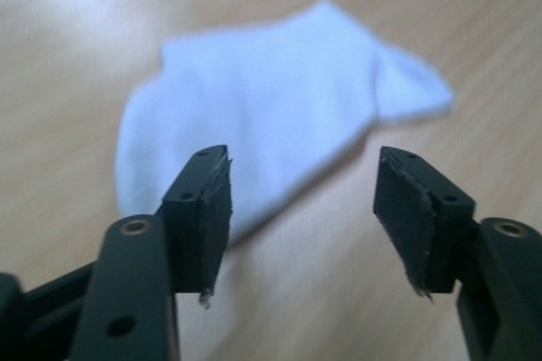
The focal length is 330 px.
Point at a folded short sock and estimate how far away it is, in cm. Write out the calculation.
Pixel: (264, 127)
Edges: (117, 194), (374, 35)
Apparent size = sqrt((374 - 117)^2 + (194 - 35)^2) = 302 px
True size ≈ 14.9 cm
Distance = focal length * true size / apparent size = 330 * 14.9 / 302 = 16.3 cm
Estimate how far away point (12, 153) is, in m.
0.15
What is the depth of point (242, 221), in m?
0.14
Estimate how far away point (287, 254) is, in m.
0.13
